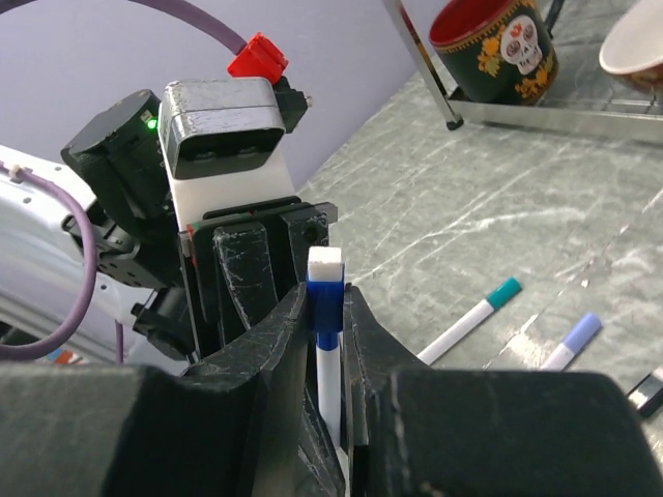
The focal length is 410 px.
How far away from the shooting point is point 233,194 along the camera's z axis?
0.621 feet

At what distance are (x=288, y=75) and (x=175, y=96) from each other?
0.596 meters

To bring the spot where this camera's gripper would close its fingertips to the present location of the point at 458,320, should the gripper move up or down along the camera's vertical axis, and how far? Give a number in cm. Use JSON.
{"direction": "down", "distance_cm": 4.8}

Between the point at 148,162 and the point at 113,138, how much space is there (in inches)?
0.82

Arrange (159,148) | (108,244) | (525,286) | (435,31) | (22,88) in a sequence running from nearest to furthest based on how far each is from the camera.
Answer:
(159,148)
(108,244)
(525,286)
(435,31)
(22,88)

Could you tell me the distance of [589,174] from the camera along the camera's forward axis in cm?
37.2

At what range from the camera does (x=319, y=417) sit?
173 mm

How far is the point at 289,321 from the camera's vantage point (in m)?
0.106

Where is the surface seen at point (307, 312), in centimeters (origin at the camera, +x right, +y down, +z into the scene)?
(-1.0, 2.1, 13.1)

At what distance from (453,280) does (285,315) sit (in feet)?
1.016

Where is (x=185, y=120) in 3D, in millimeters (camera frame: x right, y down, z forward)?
(-54, -44, 143)

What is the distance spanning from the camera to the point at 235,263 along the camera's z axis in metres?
0.174

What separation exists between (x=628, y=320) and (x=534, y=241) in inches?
4.14

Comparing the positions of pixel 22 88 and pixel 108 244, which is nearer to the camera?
pixel 108 244

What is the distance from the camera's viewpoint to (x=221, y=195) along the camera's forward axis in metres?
0.187

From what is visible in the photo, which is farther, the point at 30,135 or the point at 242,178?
the point at 30,135

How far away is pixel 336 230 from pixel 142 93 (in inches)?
14.72

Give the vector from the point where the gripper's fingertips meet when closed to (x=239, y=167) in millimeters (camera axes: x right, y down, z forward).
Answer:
(-39, -54, 33)

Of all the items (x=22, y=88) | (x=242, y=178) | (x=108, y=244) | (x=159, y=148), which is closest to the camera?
(x=242, y=178)

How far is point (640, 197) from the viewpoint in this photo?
0.328 m

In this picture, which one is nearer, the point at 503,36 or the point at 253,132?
the point at 253,132

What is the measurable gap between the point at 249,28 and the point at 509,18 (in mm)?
417

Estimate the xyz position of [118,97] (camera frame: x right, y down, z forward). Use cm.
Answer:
(-33.4, -22.5, 61.0)

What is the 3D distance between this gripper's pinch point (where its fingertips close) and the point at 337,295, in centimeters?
1.2

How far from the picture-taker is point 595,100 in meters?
0.418

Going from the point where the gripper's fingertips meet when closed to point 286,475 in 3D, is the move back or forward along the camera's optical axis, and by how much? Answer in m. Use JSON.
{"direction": "back", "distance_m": 0.061}

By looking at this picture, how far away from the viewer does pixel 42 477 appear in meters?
0.029
